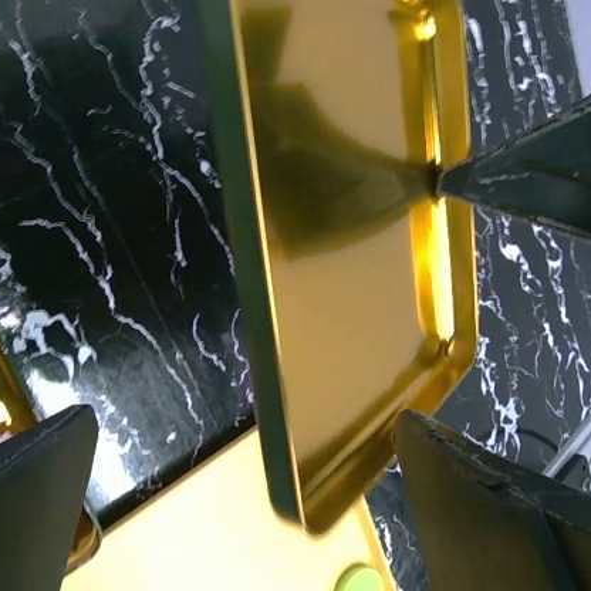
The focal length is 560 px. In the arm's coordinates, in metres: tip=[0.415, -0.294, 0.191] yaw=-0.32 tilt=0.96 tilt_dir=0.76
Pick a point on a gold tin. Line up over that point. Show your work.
Gold tin: at (340, 95)
Spot straight below the gripper: (63, 363)
Gap right in the image: about 0.054 m
Gap up in the image: about 0.104 m
Image right, in the arm's axes = (cos(yaw), sin(yaw)) = (cos(-0.32), sin(-0.32)) = (0.949, -0.315)
Image up, in the arm's axes = (-sin(yaw), cos(yaw)) = (0.315, 0.949)
Move = gap right * image right + gap up * image up = 0.054 * (0.949, -0.315) + 0.104 * (0.315, 0.949) = (0.084, 0.082) m
New position = tip + move = (0.415, -0.294) + (0.084, 0.082) = (0.499, -0.212) m
Length of the move = sqrt(0.084^2 + 0.082^2) = 0.117 m
Lined up before moving (within 0.02 m)? 0.117 >= 0.02, so no
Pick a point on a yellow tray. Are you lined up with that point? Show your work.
Yellow tray: at (203, 560)
Spot straight below the gripper: (63, 363)
Gap right in the image: about 0.086 m
Gap up in the image: about -0.129 m
Image right, in the arm's axes = (cos(yaw), sin(yaw)) = (cos(-0.32), sin(-0.32)) = (0.949, -0.315)
Image up, in the arm's axes = (-sin(yaw), cos(yaw)) = (0.315, 0.949)
Move = gap right * image right + gap up * image up = 0.086 * (0.949, -0.315) + (-0.129) * (0.315, 0.949) = (0.041, -0.150) m
New position = tip + move = (0.415, -0.294) + (0.041, -0.150) = (0.456, -0.444) m
Length of the move = sqrt(0.041^2 + (-0.150)^2) = 0.156 m
Lined up (within 0.02 m)? 0.156 >= 0.02, so no
